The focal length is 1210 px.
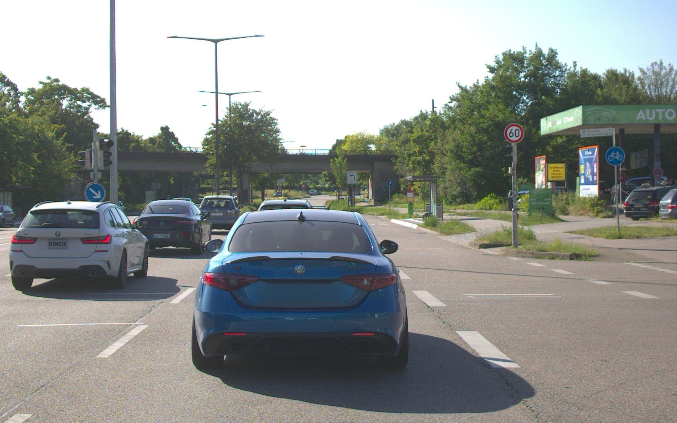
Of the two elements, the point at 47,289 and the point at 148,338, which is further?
the point at 47,289

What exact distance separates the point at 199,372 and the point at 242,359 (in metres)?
0.60

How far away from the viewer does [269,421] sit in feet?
27.7

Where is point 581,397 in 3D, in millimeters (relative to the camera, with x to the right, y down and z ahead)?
(1890, 1456, 9299)

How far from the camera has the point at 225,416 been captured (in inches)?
333

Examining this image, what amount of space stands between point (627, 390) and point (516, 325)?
4.78 meters

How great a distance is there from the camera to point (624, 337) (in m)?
13.4

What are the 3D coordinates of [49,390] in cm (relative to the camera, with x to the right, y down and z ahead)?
(-227, 144, 958)

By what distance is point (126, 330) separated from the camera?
13.8 m

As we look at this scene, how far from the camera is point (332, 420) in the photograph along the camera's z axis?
8438mm

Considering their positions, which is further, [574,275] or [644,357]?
[574,275]

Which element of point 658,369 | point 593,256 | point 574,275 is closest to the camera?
point 658,369

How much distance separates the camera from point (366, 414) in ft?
28.2

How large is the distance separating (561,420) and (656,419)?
69 cm

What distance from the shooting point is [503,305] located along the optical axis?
17.0m

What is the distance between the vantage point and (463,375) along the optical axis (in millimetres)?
10498

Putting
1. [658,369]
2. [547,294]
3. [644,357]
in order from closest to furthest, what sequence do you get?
1. [658,369]
2. [644,357]
3. [547,294]

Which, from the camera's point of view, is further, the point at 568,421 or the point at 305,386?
the point at 305,386

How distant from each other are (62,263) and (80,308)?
2253mm

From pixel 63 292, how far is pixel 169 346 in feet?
23.8

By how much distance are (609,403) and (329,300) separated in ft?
7.44

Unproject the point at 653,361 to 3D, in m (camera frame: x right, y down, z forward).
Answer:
(3.01, 1.46, 11.49)

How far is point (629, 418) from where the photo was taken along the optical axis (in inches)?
333
